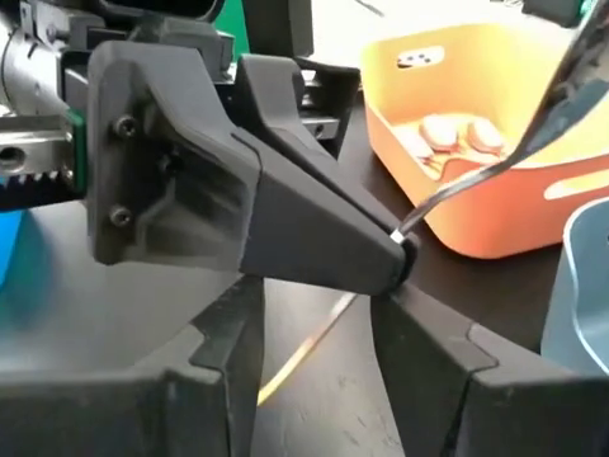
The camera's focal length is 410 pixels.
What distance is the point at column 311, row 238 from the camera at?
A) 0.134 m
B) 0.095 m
B)
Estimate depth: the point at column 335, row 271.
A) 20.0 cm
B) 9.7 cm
B)
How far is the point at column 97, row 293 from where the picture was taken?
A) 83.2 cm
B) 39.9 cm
B)
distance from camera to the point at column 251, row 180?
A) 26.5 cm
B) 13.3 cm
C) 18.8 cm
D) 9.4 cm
D)
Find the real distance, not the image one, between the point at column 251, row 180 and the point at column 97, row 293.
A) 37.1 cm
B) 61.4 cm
A)
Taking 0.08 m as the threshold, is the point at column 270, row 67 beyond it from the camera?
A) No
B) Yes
B)
